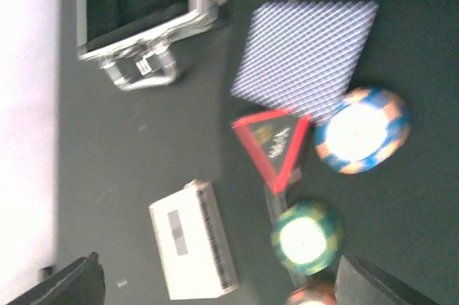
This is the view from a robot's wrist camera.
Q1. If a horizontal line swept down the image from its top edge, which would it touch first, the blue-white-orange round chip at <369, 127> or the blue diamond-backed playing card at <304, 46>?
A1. the blue diamond-backed playing card

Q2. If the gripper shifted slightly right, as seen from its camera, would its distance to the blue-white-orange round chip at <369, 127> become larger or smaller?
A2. smaller

